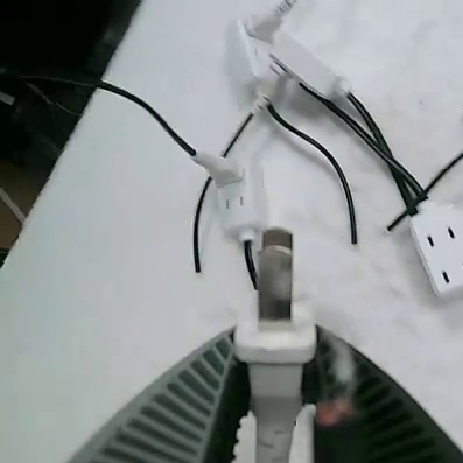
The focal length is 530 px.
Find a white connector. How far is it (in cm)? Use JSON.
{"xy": [440, 232], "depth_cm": 31.1}
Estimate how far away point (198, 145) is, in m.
0.42
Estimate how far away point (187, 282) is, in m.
0.41
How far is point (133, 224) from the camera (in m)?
0.45
